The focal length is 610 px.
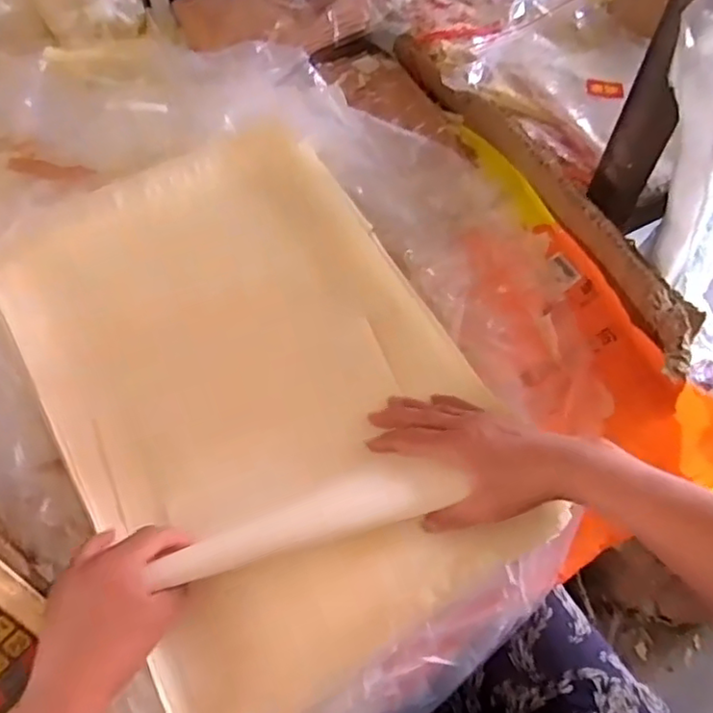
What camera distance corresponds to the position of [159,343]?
1.852 ft

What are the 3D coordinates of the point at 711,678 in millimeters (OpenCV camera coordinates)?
(522, 475, 888)

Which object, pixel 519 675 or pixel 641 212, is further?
pixel 641 212

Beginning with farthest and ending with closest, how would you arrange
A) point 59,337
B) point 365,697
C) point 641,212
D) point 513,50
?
1. point 513,50
2. point 641,212
3. point 59,337
4. point 365,697

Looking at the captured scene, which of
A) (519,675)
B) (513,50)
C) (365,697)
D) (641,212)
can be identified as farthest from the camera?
(513,50)

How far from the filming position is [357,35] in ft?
2.65

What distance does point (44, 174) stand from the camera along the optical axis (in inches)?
26.55

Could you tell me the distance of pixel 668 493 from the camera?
1.263ft

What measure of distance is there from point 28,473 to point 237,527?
178 millimetres

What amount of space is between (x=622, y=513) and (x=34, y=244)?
0.57 meters

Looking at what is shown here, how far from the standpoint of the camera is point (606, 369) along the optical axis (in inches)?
23.79

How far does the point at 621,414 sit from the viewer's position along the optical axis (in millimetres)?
590

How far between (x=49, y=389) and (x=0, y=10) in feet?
1.71

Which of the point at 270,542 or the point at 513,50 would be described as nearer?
the point at 270,542

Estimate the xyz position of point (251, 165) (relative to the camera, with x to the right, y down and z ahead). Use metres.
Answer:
(-0.111, -0.202, 0.657)

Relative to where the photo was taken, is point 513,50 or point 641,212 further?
point 513,50

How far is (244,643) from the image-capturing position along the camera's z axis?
1.445ft

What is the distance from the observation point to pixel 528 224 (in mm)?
677

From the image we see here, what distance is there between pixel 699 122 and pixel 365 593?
40.6 cm

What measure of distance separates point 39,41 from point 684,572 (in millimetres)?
909

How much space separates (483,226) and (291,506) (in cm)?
36.0

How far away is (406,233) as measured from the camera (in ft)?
2.01

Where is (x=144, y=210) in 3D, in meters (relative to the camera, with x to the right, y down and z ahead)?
(-0.214, -0.147, 0.626)
